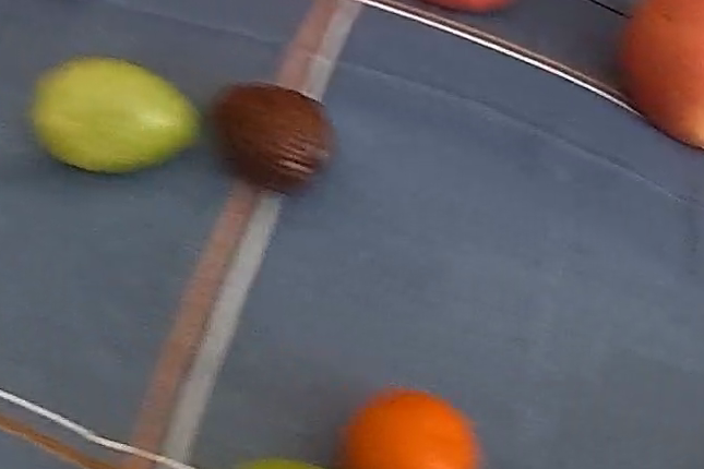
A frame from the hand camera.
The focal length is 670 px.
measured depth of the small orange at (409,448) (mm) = 166
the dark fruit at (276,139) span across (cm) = 4.1
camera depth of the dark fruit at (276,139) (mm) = 210
